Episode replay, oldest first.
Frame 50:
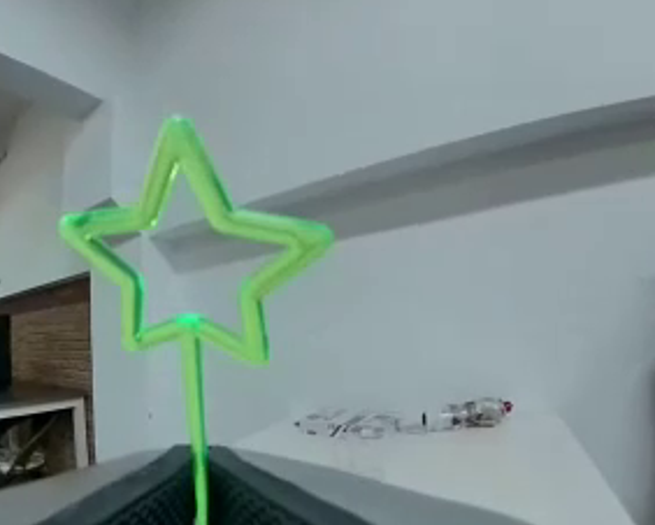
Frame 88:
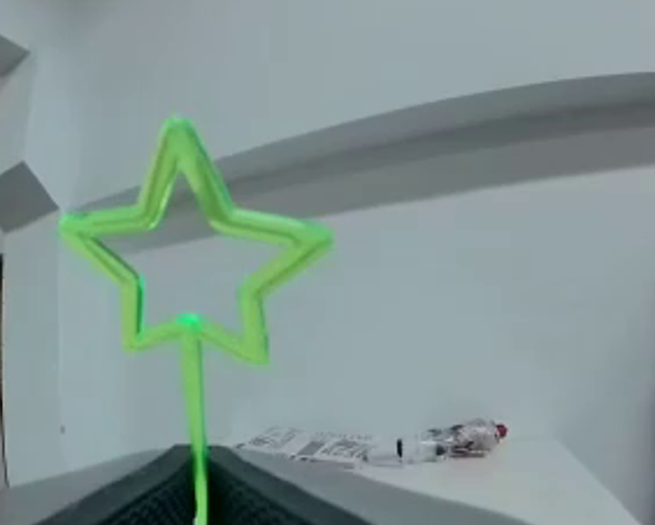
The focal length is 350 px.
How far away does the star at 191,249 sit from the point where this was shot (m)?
1.0
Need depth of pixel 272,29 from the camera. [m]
0.9
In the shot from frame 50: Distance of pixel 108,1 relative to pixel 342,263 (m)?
1.9
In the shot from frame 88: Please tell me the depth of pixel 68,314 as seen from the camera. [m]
0.9
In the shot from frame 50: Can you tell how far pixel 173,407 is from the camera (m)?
1.2
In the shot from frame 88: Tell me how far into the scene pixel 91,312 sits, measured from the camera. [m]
1.0
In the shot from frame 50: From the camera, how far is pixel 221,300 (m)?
1.4
